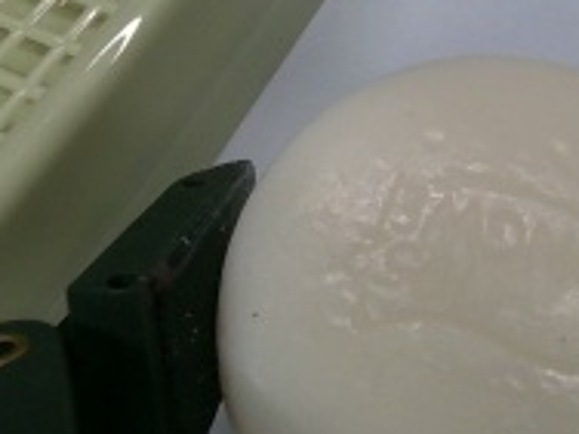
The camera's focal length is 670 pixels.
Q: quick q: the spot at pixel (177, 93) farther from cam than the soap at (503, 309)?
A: Yes
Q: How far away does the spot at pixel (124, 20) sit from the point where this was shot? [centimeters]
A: 9.9 cm.
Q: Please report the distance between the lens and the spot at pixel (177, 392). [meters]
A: 0.075 m.
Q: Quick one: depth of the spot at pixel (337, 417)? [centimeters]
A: Somewhere near 6.4 cm.
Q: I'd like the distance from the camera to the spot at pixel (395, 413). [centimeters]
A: Maybe 6.3 cm.
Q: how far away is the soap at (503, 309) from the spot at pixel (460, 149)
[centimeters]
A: About 1.7 cm.
